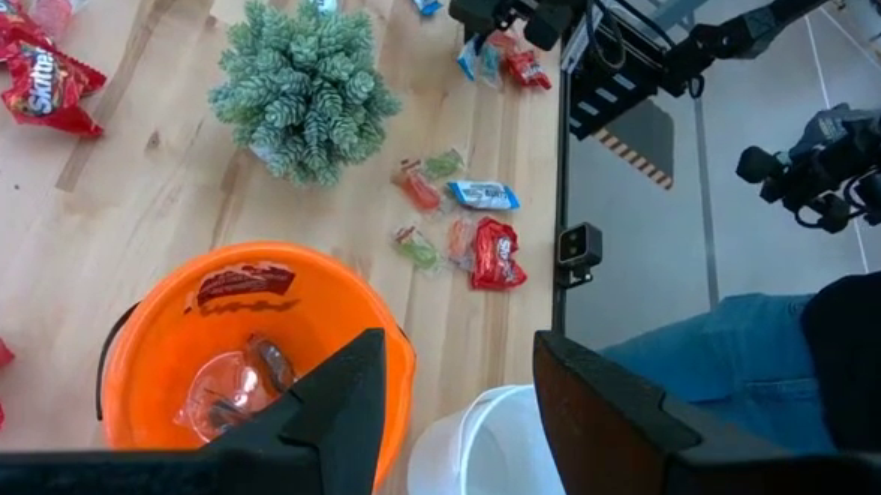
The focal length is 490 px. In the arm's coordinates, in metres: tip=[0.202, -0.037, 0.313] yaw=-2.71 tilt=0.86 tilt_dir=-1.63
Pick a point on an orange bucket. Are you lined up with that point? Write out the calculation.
Orange bucket: pixel (274, 290)
Spot straight below the gripper: (232, 427)
Offset right in the image ≈ 0.003 m
Offset up in the image ≈ 0.086 m
Image right, in the arm's axes = (cos(yaw), sin(yaw)) = (cos(-2.71), sin(-2.71)) = (-0.908, -0.418)
Image up, in the arm's axes = (-sin(yaw), cos(yaw)) = (0.418, -0.908)
Move = offset right · image right + offset up · image up = 0.003 · (-0.908, -0.418) + 0.086 · (0.418, -0.908) = (0.033, -0.079) m
Target = tip + move = (0.202, -0.037) + (0.033, -0.079) = (0.235, -0.116) m
Length of the move = √(0.033² + (-0.079)²) = 0.086 m
Lined up (within 0.02 m)? 0.086 ≥ 0.02, so no
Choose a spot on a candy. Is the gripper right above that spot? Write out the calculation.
Candy: pixel (56, 80)
Spot straight below the gripper: (232, 427)
Offset right in the image ≈ -0.165 m
Offset up in the image ≈ 0.238 m
Image right, in the arm's axes = (cos(yaw), sin(yaw)) = (cos(-2.71), sin(-2.71)) = (-0.908, -0.418)
Image up, in the arm's axes = (-sin(yaw), cos(yaw)) = (0.418, -0.908)
Move = offset right · image right + offset up · image up = -0.165 · (-0.908, -0.418) + 0.238 · (0.418, -0.908) = (0.249, -0.147) m
Target = tip + move = (0.202, -0.037) + (0.249, -0.147) = (0.451, -0.184) m
Length of the move = √(0.249² + (-0.147)²) = 0.289 m
Lined up (within 0.02 m)? 0.289 ≥ 0.02, so no
